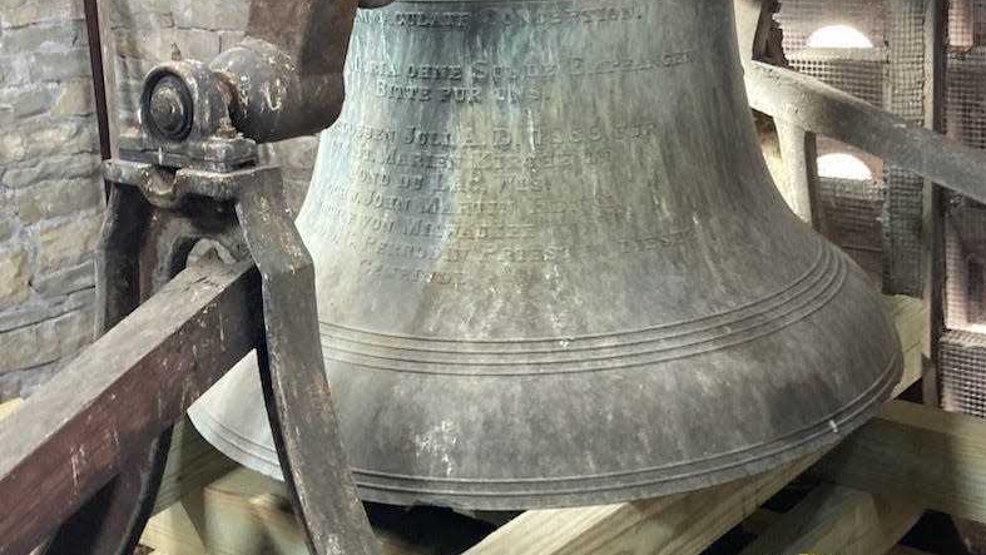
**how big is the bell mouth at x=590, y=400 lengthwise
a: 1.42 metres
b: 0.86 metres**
b: 0.86 metres

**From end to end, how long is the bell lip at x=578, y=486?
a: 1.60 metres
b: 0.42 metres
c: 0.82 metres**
c: 0.82 metres

